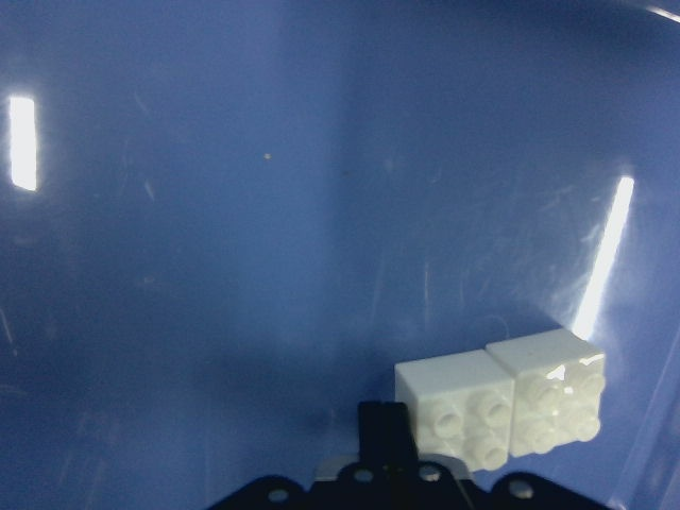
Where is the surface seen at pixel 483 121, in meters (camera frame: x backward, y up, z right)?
(-0.144, 0.040, 0.041)

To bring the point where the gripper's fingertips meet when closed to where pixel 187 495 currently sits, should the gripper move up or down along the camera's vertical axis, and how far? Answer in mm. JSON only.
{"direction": "down", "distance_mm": 18}

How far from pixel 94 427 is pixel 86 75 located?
0.096m

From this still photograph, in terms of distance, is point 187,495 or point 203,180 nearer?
point 203,180

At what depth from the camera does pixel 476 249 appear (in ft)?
0.511

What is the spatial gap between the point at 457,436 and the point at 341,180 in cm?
8.2

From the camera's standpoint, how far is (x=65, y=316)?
5.11 inches

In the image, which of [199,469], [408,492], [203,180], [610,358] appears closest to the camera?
[408,492]

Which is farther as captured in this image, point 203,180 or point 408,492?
point 203,180

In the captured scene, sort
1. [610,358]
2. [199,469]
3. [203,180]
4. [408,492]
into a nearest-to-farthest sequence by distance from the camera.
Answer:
[408,492], [203,180], [199,469], [610,358]

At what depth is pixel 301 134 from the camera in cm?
13.2

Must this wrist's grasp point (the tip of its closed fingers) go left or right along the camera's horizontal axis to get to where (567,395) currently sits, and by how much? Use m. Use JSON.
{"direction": "right", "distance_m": 0.057}

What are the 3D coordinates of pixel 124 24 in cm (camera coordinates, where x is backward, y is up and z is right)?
(-11.4, 5.4, -5.1)

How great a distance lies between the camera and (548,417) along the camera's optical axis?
152 millimetres

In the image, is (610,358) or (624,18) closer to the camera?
(624,18)

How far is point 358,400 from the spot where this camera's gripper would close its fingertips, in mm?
13

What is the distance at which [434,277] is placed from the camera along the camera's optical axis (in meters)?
0.155

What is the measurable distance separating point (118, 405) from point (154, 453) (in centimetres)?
2.0

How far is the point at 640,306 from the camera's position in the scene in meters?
0.181

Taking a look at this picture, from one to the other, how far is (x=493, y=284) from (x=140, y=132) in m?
0.114

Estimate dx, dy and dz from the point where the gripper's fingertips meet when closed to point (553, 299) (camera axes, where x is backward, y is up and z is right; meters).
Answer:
(-0.009, 0.043, 0.060)

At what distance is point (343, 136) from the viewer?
135 millimetres

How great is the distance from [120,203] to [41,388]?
56mm

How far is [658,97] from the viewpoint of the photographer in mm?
157

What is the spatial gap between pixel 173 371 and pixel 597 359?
12.9cm

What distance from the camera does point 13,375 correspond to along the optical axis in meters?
0.131

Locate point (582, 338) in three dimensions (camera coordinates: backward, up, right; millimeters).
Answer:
(-178, -29, 87)
